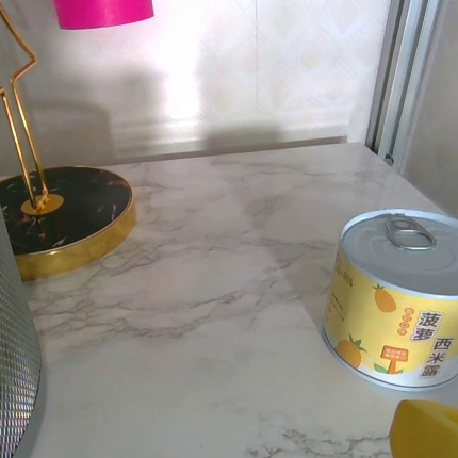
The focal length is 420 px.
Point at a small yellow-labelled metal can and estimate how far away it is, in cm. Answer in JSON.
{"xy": [411, 298], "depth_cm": 17.9}
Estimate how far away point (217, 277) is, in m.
0.29
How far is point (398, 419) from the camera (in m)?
0.09
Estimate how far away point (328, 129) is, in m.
0.50
